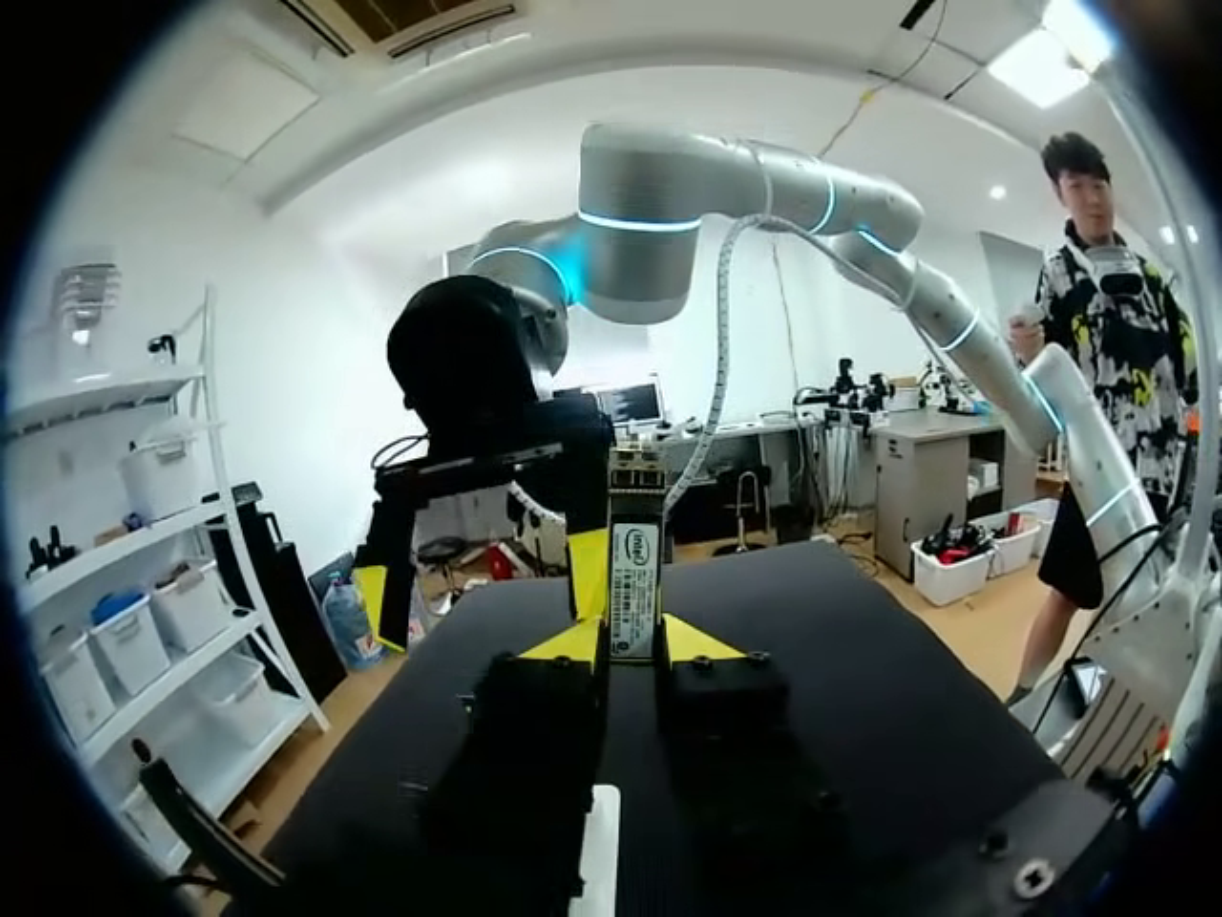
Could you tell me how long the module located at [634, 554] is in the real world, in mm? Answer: 58 mm.
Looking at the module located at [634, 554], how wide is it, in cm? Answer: 1.3 cm.
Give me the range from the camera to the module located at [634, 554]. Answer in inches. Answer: 4.0 in.
